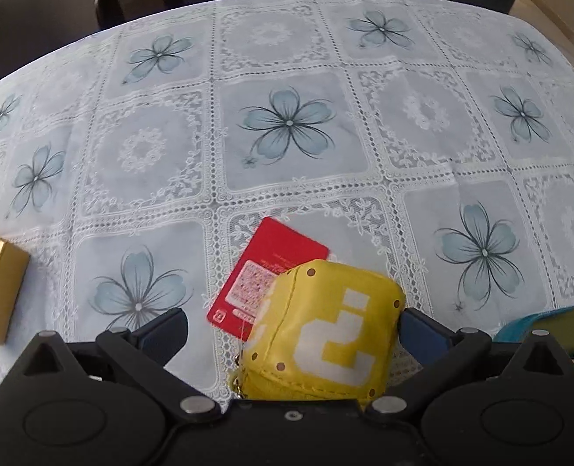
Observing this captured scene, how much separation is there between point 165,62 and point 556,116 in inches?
17.82

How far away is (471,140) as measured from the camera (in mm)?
254

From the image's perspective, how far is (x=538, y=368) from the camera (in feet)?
0.23

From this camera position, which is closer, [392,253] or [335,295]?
[335,295]

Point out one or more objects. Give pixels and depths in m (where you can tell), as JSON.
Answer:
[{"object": "red tag", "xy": [268, 270]}, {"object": "soft yellow cube", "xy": [325, 329], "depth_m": 0.126}]

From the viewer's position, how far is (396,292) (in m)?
0.14

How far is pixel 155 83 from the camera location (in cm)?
28.8

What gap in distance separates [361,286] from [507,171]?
21.0 cm

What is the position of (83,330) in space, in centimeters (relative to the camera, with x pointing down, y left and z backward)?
(7.2, 15.1, -20.2)

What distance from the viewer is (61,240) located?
9.01 inches

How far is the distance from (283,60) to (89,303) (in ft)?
0.91

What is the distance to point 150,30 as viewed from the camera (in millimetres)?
330

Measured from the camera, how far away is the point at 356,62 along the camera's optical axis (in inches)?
11.43

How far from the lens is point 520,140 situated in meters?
0.26

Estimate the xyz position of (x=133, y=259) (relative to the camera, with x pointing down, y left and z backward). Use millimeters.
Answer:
(19, 113, -221)

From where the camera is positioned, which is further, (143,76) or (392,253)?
(143,76)

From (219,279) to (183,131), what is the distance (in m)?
0.13

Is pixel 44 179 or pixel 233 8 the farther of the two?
pixel 233 8
